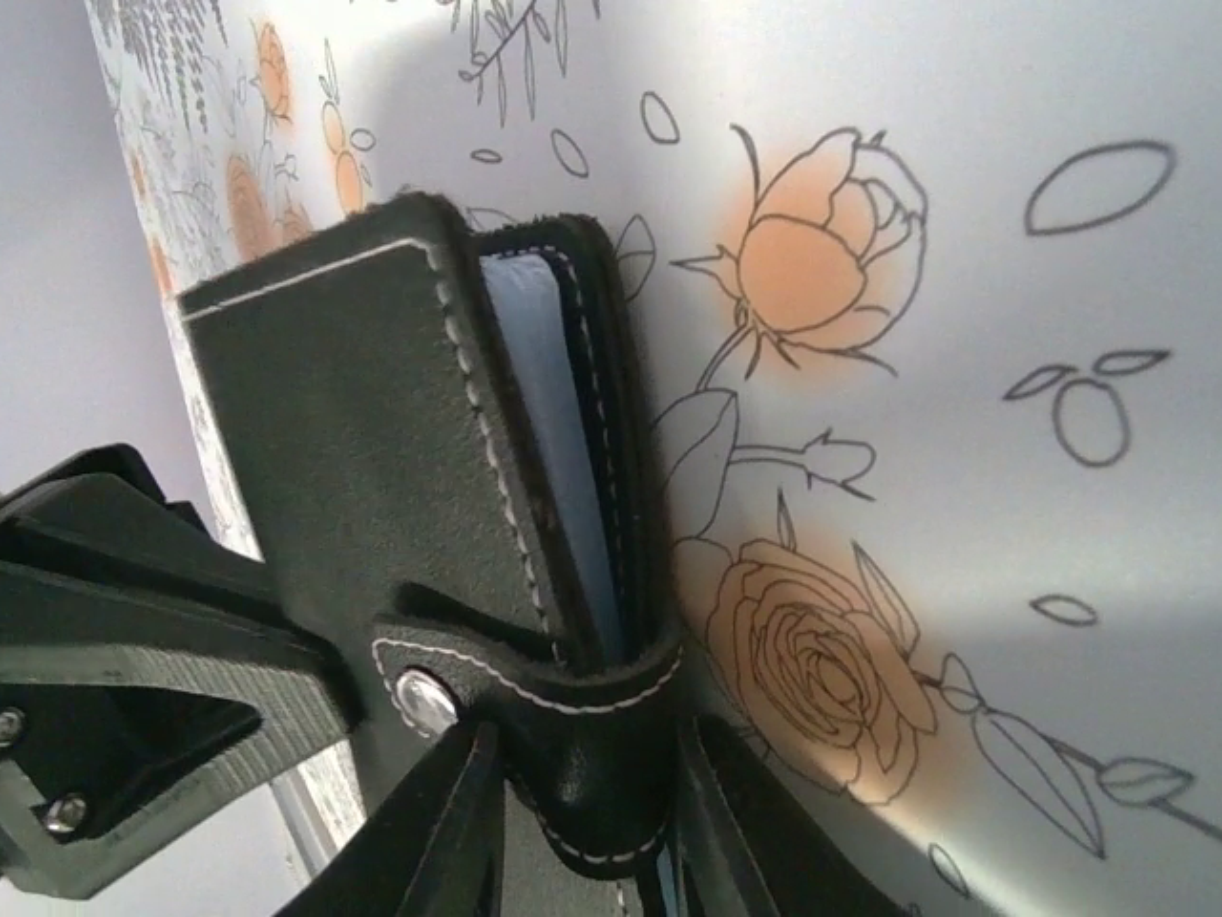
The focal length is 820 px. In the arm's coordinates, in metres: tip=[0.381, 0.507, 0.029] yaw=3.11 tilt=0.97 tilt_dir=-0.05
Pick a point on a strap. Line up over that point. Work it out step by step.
Strap: pixel (590, 755)
Going straight down, the gripper lands at: (598, 757)
Offset right in the picture ≈ 0.011 m
Offset up in the picture ≈ 0.011 m
Picture right, in the arm's axes = (cos(yaw), sin(yaw)) = (cos(3.11), sin(3.11)) = (-1.000, 0.032)
Picture up, in the arm's axes = (-sin(yaw), cos(yaw)) = (-0.032, -1.000)
Move = offset right * picture right + offset up * picture up = 0.011 * (-1.000, 0.032) + 0.011 * (-0.032, -1.000) = (-0.011, -0.011) m
Target = tip + move = (0.381, 0.507) + (-0.011, -0.011) = (0.370, 0.496) m
Distance to move = sqrt((-0.011)^2 + (-0.011)^2) = 0.016 m
Already lined up (within 0.02 m)? 0.016 < 0.02, so yes
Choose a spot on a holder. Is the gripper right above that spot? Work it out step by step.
Holder: pixel (344, 440)
Going straight down, the gripper lands at: (598, 757)
Offset right in the picture ≈ -0.024 m
Offset up in the picture ≈ 0.035 m
Picture right, in the arm's axes = (cos(yaw), sin(yaw)) = (cos(3.11), sin(3.11)) = (-1.000, 0.032)
Picture up, in the arm's axes = (-sin(yaw), cos(yaw)) = (-0.032, -1.000)
Move = offset right * picture right + offset up * picture up = -0.024 * (-1.000, 0.032) + 0.035 * (-0.032, -1.000) = (0.023, -0.036) m
Target = tip + move = (0.381, 0.507) + (0.023, -0.036) = (0.404, 0.471) m
Distance to move = sqrt(0.023^2 + (-0.036)^2) = 0.043 m
Lined up (within 0.02 m)? 0.043 >= 0.02, so no
